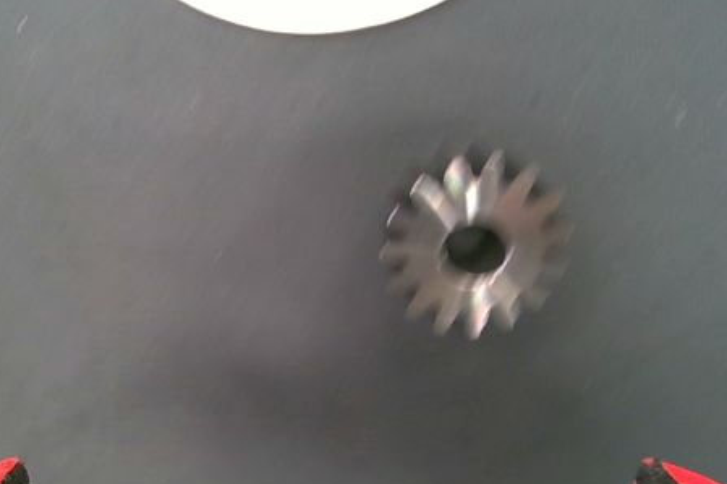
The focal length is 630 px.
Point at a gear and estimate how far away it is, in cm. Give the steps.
Pixel: (476, 242)
Edge pixels: (405, 200), (546, 289)
Span in pixels = sqrt((546 - 405)^2 + (289 - 200)^2) = 167 px
Real span ≈ 3.9 cm
Depth = focal length * real span / span in pixels = 630 * 3.9 / 167 = 14.7 cm
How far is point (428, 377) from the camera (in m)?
0.18
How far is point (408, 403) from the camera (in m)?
0.19
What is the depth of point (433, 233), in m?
0.14
